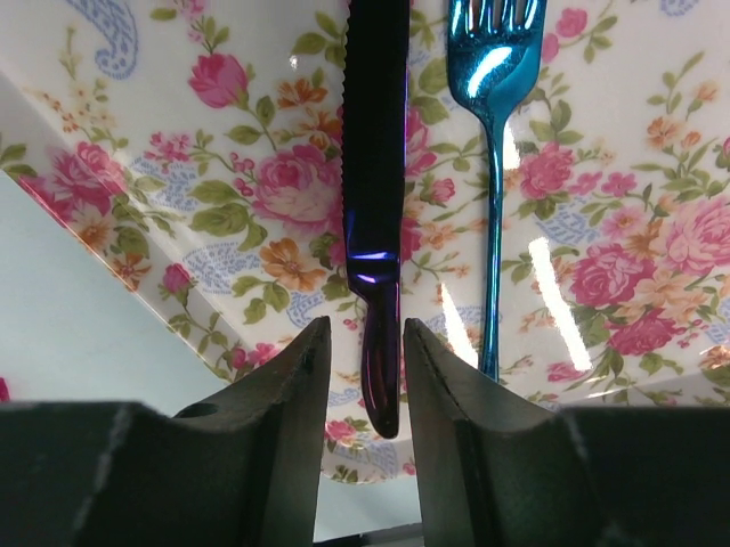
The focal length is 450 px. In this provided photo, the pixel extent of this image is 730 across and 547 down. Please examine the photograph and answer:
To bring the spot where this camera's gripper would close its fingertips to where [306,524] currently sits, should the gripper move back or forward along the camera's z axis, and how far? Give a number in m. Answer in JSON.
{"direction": "back", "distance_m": 0.056}

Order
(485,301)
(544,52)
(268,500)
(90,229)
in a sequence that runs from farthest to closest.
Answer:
1. (485,301)
2. (90,229)
3. (544,52)
4. (268,500)

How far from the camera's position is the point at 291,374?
0.095m

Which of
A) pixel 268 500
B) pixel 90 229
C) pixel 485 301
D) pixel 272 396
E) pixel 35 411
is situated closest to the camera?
pixel 35 411

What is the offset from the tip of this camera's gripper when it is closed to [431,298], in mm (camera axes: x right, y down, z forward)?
(25, -9, 21)

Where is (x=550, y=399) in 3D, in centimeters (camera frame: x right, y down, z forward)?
(8.6, 5.9, 21.1)

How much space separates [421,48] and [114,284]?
0.461 ft

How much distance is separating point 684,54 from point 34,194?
0.183 m

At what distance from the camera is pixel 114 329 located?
18.9 cm

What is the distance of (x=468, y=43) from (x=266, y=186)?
0.071 meters

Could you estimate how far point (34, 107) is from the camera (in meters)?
0.126

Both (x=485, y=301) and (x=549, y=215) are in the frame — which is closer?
(x=549, y=215)

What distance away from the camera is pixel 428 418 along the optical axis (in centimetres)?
8.9

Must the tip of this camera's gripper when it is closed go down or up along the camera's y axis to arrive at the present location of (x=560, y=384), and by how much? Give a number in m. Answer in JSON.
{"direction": "down", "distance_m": 0.033}

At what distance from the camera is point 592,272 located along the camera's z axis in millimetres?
162

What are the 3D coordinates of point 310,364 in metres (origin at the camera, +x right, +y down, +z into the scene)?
(-0.014, 0.021, 0.105)

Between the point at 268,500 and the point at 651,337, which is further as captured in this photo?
the point at 651,337

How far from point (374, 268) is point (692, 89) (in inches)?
4.10

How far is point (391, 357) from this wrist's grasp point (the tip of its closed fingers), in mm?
32

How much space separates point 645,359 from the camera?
0.192 m

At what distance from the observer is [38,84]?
0.122 metres

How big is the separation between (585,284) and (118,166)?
16.6 centimetres

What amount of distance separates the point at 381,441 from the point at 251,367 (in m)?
0.088

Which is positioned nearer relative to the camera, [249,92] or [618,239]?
[249,92]

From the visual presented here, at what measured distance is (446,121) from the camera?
0.415 ft

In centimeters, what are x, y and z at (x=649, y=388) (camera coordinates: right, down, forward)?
(12.8, 5.1, 20.2)

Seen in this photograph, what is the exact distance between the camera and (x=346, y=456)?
0.785 ft
